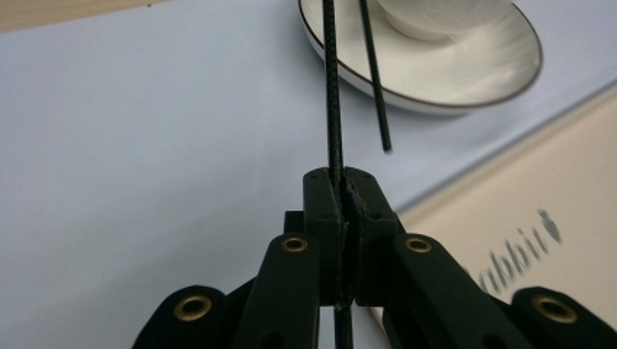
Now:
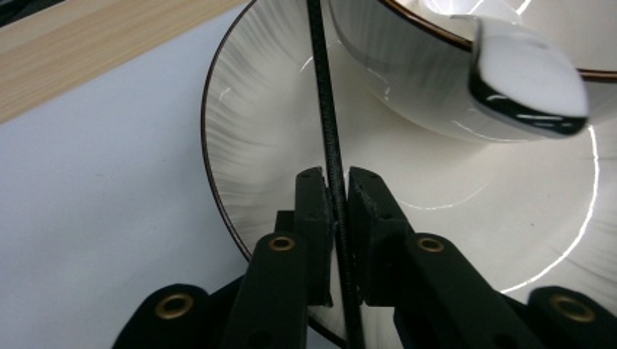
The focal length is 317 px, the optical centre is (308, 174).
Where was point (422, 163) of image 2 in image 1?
[403, 54]
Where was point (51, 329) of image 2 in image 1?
[196, 91]
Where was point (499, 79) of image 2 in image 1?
out of view
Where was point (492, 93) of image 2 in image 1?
out of view
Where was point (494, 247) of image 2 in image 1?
[437, 91]
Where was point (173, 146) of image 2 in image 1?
[265, 27]
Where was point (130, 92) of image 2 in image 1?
[239, 0]
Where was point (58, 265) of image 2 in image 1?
[199, 66]
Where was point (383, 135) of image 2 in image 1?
[384, 39]
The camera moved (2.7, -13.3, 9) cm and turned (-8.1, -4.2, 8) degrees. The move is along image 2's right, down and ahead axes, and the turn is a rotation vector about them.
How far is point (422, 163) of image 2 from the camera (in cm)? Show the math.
In image 1: (403, 54)
Lens distortion: small
Without the rotation = (403, 54) rotated by (8.1, 4.2, -8) degrees = (414, -20)
Disparity in y = -20 - 163 = -183 px
Pixels from centre = -20 - 174 = -194 px
Depth = (focal length * move down - pixels from centre * move ahead) / disparity = (317 * (-13.3) - (-194) * 9) / (-183) = (-4216.1 - (-1746)) / (-183) = -2470.1 / (-183) = 13.5 cm
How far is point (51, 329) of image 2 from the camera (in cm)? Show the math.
In image 1: (196, 91)
Lens distortion: small
Without the rotation = (196, 91) rotated by (8.1, 4.2, -8) degrees = (203, 59)
Disparity in y = 59 - 329 = -270 px
Pixels from centre = 59 - 174 = -115 px
Depth = (focal length * move down - pixels from centre * move ahead) / disparity = (317 * (-13.3) - (-115) * 9) / (-270) = (-4216.1 - (-1035)) / (-270) = -3181.1 / (-270) = 11.8 cm
